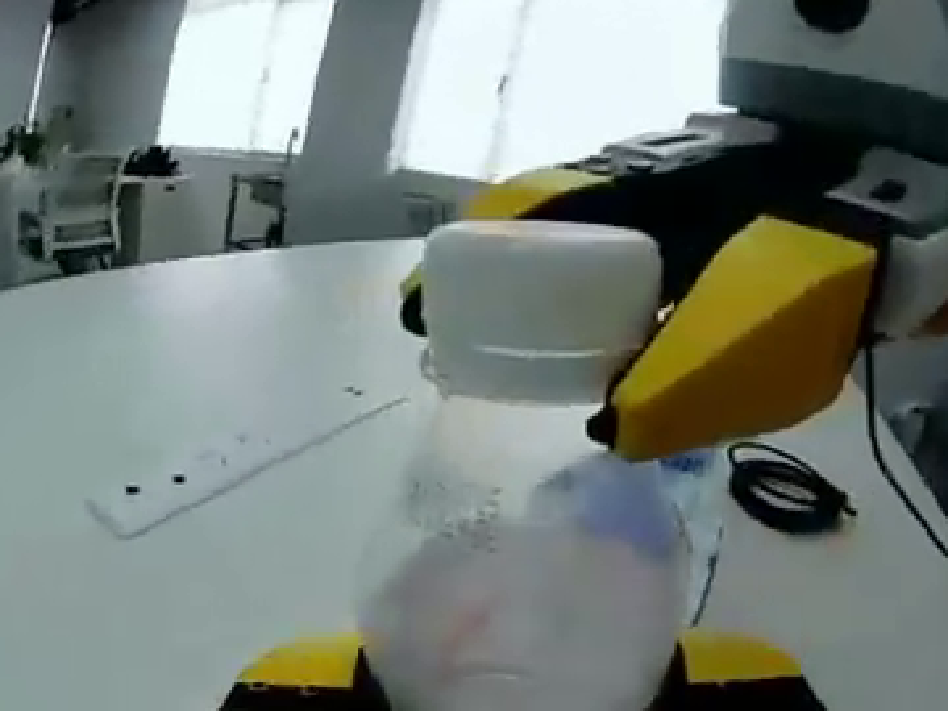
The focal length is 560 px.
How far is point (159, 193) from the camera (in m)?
2.50
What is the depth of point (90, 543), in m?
0.22
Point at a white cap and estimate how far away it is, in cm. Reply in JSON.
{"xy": [538, 304], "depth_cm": 7.0}
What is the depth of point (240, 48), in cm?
294.3
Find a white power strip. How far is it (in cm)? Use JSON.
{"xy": [132, 506], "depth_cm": 25.9}
